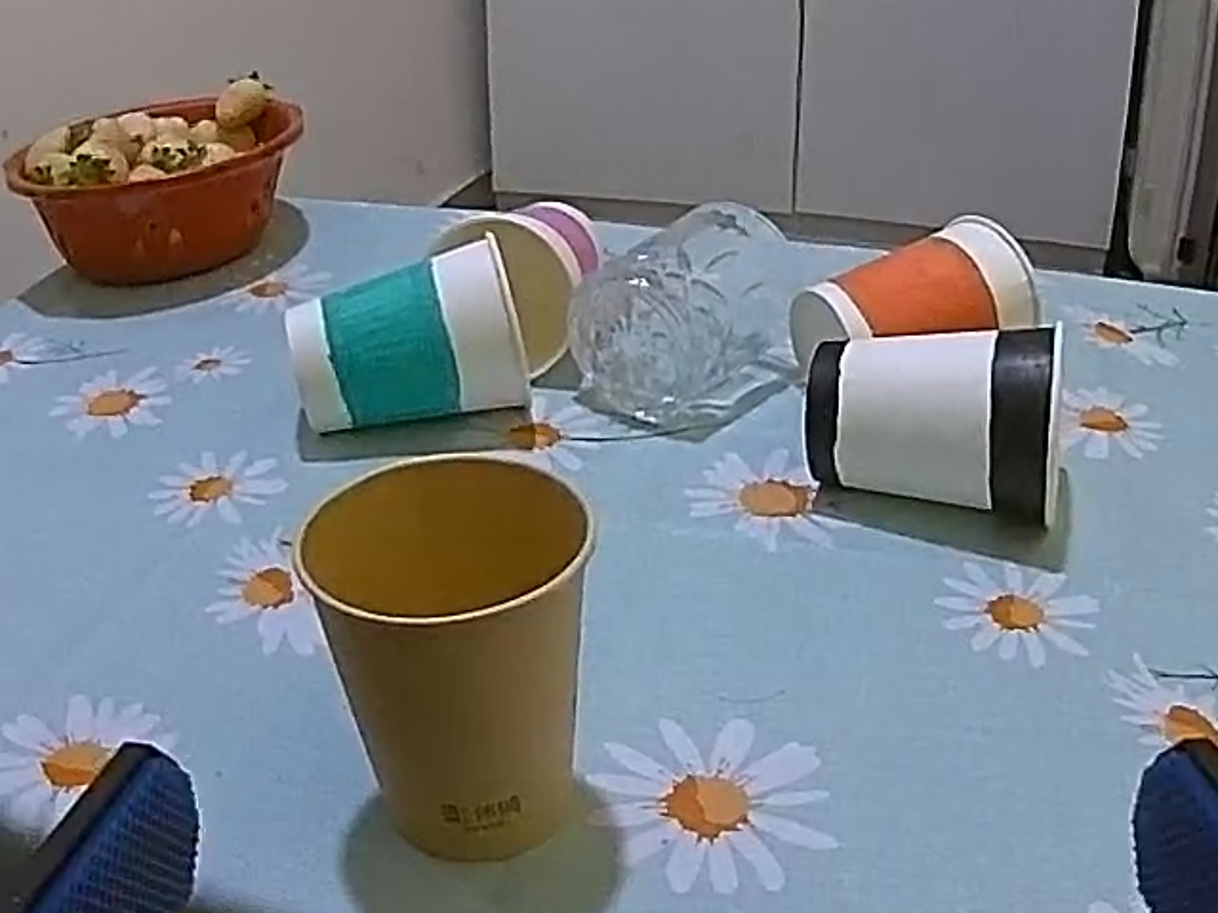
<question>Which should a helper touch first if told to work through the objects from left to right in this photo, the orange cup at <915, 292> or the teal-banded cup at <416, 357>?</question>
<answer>The teal-banded cup</answer>
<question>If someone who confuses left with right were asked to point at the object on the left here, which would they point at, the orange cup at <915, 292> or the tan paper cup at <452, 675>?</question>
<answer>The orange cup</answer>
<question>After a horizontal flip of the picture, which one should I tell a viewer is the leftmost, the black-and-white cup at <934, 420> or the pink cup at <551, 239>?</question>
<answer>The black-and-white cup</answer>
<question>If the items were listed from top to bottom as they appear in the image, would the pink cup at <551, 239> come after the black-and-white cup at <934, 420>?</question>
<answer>No</answer>
